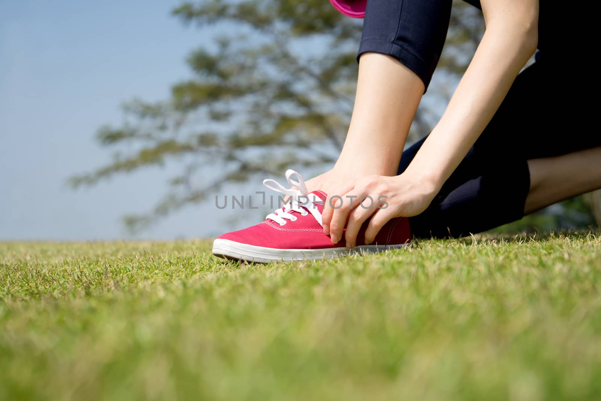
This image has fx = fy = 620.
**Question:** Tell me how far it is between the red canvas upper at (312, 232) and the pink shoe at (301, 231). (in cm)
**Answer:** 1.5 cm

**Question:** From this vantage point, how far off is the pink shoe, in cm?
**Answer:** 79.6 cm

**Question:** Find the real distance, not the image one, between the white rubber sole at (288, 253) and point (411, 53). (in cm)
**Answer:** 30.8 cm

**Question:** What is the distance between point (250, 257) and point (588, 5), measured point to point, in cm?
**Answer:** 61.9 cm

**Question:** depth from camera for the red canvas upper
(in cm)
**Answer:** 79.9 cm

